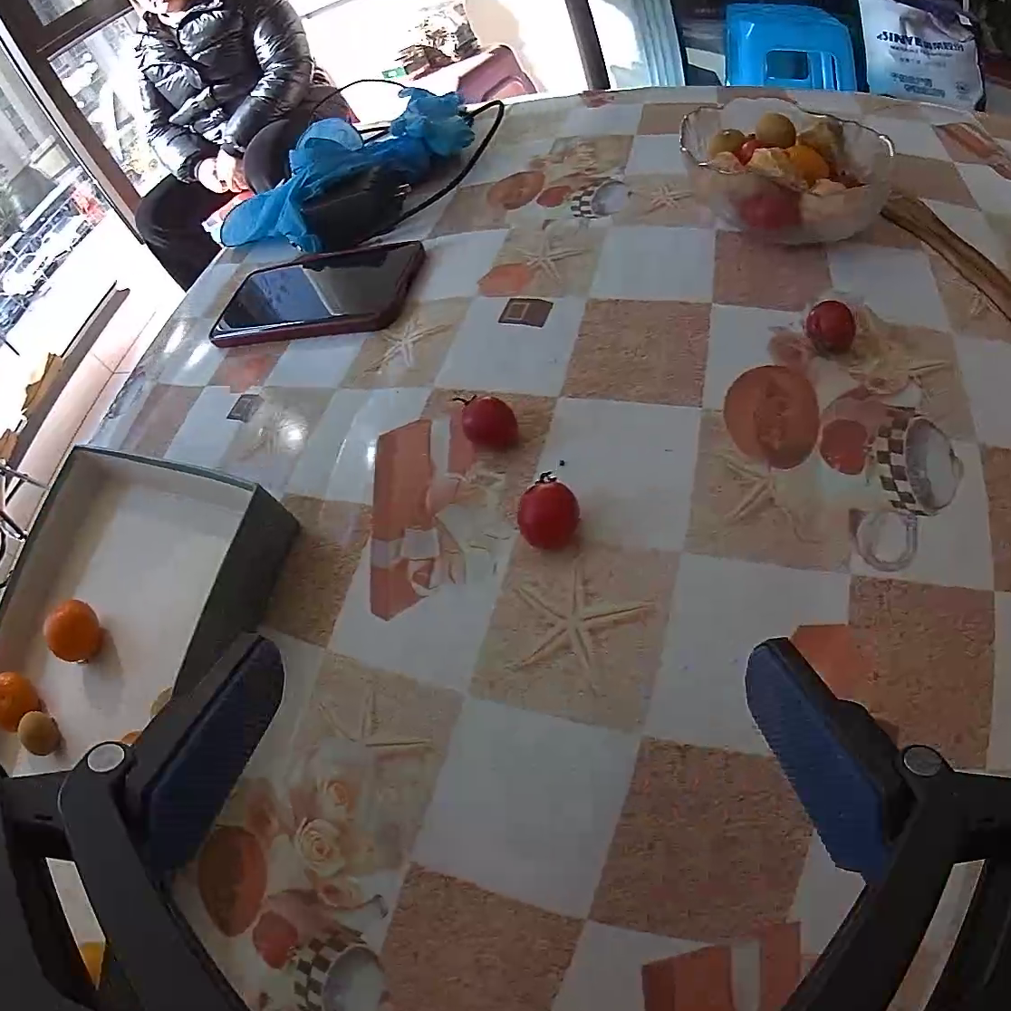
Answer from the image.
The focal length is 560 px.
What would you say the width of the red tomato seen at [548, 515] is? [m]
Looks like 0.023m.

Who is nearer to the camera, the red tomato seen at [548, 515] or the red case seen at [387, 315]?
The red tomato is closer to the camera.

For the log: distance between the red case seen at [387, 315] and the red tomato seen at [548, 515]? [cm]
I'd say 17.4cm.

